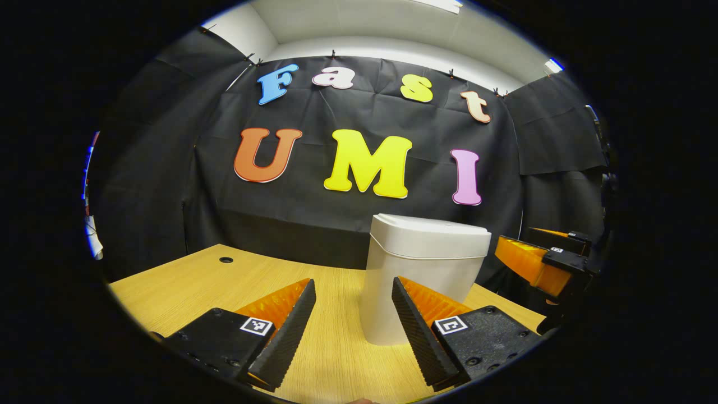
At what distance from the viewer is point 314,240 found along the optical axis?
2.035ft

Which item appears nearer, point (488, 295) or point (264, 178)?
point (488, 295)

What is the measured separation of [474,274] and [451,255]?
78 millimetres

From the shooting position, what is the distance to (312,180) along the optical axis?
2.124 ft

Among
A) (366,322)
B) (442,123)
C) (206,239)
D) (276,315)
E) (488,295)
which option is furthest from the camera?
(442,123)

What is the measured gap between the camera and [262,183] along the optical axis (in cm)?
61.5

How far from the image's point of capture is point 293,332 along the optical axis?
74 millimetres

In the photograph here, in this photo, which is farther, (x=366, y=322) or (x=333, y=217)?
(x=333, y=217)

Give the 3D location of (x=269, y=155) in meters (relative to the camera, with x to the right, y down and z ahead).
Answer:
(-0.347, -0.224, 0.631)

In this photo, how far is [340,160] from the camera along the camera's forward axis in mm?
658

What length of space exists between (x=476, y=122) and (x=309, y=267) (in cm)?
106.1

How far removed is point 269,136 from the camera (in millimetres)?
633

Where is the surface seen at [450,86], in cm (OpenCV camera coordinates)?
(54.2, -77.6, 70.9)

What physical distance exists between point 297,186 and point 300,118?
1.127 feet

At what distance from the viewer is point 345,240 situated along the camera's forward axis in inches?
24.71

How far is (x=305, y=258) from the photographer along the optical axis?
2.026 ft

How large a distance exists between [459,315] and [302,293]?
4.23 inches

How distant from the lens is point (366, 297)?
0.966ft

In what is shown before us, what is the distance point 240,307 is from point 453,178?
2.846ft

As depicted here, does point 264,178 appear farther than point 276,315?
Yes

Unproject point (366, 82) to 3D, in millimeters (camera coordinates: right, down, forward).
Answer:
(46, -687, 693)

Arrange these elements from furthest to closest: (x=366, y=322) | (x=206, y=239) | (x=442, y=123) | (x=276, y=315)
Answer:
(x=442, y=123) → (x=206, y=239) → (x=366, y=322) → (x=276, y=315)

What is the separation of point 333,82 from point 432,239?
0.890 metres
